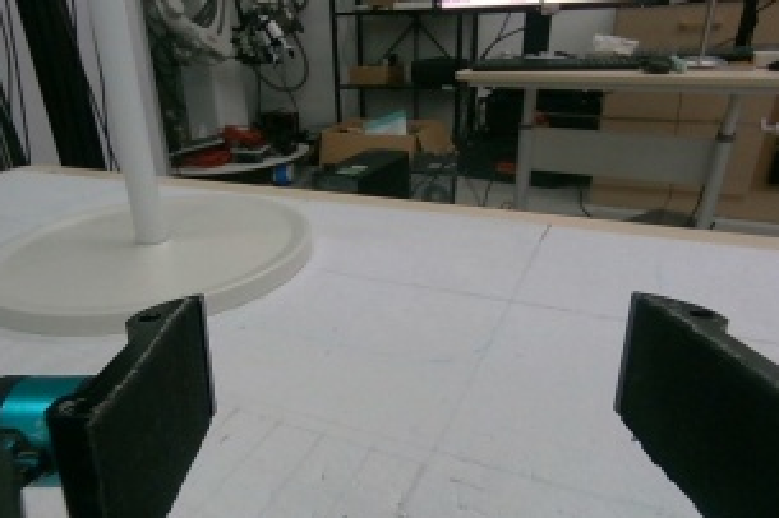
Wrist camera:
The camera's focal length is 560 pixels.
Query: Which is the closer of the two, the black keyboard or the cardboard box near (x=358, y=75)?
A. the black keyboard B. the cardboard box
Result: A
